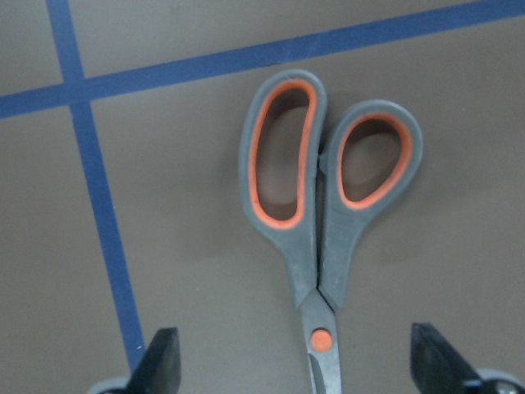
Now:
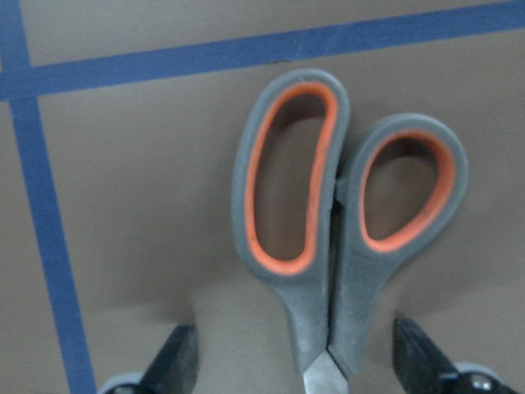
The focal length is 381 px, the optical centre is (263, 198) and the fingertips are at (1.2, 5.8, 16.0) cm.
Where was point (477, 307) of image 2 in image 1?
[439, 252]
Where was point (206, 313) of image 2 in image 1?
[222, 262]
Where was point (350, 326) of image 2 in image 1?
[334, 268]
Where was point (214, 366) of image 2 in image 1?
[229, 304]
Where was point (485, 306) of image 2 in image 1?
[446, 251]
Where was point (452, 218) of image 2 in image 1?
[411, 181]
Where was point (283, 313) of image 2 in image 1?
[281, 260]
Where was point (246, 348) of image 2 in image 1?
[255, 290]
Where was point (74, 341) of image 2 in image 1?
[122, 288]
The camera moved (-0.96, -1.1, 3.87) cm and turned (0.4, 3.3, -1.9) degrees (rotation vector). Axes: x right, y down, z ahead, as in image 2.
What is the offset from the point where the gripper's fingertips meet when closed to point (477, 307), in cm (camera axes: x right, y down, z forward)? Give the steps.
Same point in image 1: (439, 252)
Lens distortion: small
Without the rotation = (439, 252) rotated by (-0.4, -3.3, 1.9) degrees = (411, 259)
Parallax in x = 411 - 477 = -66 px
Pixels from centre = 411 - 263 = 148 px
Depth = (focal length · move right - pixels from centre · move ahead) / parallax = (381 · (-0.96) - 148 · 3.87) / (-66) = (-365.76 - 572.76) / (-66) = -938.52 / (-66) = 14.2 cm
Right of the camera = (x - centre x) · depth / focal length = (477 - 263) · 14.2 / 381 = 8.0 cm
Down from the camera = (y - centre y) · depth / focal length = (307 - 198) · 14.2 / 381 = 4.1 cm
Offset = (right, down, depth) - fingertips = (8.0, 4.1, 14.2) - (1.2, 5.8, 16.0) = (6.8, -1.7, -1.8) cm
Is that point where the fingertips would close? no
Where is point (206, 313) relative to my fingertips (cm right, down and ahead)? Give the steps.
Same point in image 1: (222, 262)
Lens distortion: small
Without the rotation = (222, 262) rotated by (-0.4, -3.3, 1.9) degrees = (197, 263)
Parallax in y = 263 - 313 = -50 px
Pixels from centre = 263 - 198 = 65 px
Depth = (focal length · move down - pixels from centre · move ahead) / parallax = (381 · (-1.1) - 65 · 3.87) / (-50) = (-419.1 - 251.55) / (-50) = -670.65 / (-50) = 13.4 cm
Right of the camera = (x - centre x) · depth / focal length = (206 - 263) · 13.4 / 381 = -2.0 cm
Down from the camera = (y - centre y) · depth / focal length = (313 - 198) · 13.4 / 381 = 4.0 cm
Offset = (right, down, depth) - fingertips = (-2.0, 4.0, 13.4) - (1.2, 5.8, 16.0) = (-3.2, -1.8, -2.6) cm
Is that point where the fingertips would close? no
